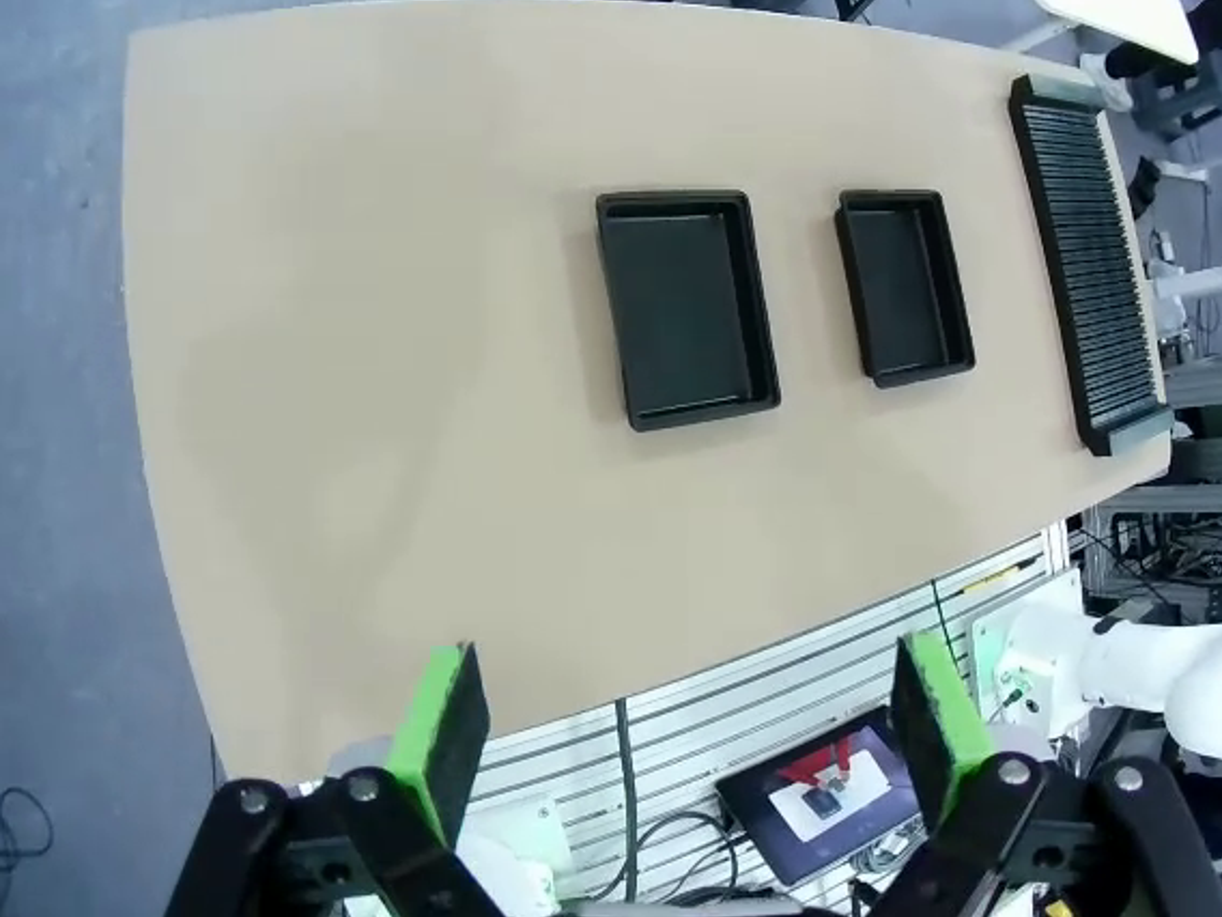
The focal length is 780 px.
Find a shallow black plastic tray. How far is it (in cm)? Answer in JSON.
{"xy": [680, 265], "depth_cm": 64.9}
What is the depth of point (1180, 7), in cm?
119.6
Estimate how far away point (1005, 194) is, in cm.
85.3
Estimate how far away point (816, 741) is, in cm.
84.2
